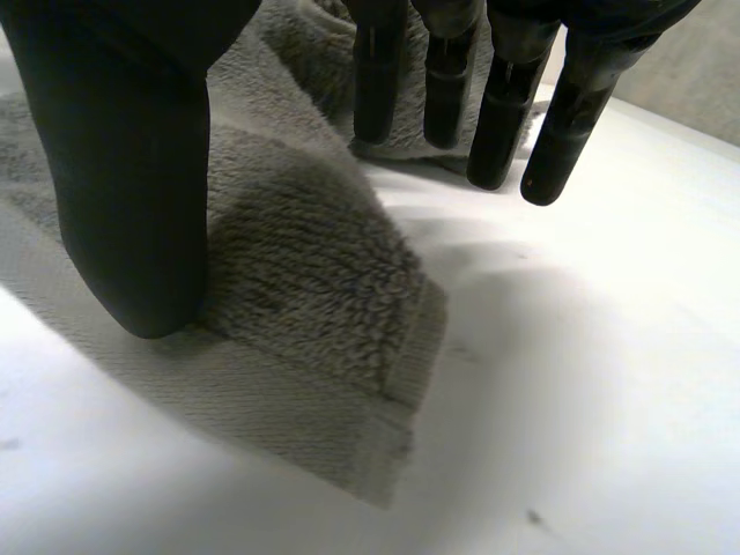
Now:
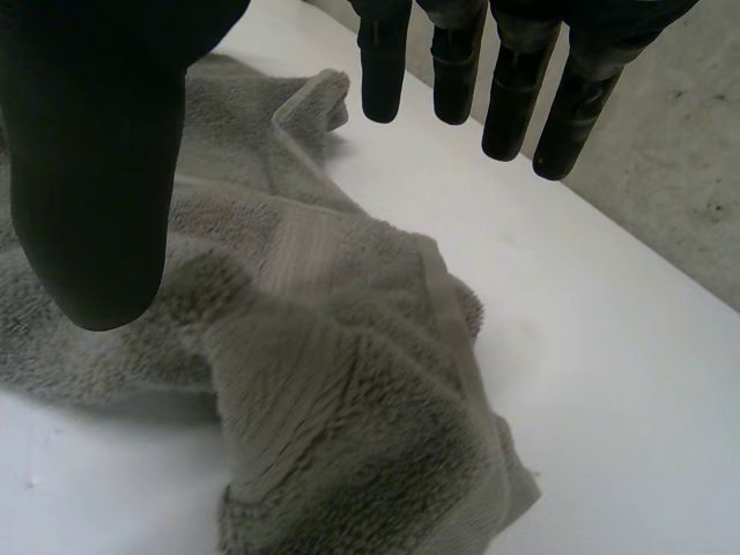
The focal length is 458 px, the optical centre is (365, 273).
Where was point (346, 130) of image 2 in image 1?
out of view
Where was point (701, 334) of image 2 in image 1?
out of view
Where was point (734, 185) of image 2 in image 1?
out of view
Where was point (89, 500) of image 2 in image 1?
out of view
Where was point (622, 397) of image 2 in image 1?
out of view
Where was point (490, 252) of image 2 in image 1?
out of view
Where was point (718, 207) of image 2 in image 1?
out of view
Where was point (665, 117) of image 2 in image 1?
out of view
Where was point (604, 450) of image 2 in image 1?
out of view
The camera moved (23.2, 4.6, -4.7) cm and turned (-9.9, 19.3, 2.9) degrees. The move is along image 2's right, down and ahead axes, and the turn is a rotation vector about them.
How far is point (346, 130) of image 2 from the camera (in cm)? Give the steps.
Same point in image 1: out of view, so can't triangulate
Depth: about 46.6 cm
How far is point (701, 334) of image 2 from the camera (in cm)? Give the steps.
Same point in image 1: out of view, so can't triangulate
Depth: about 42.8 cm
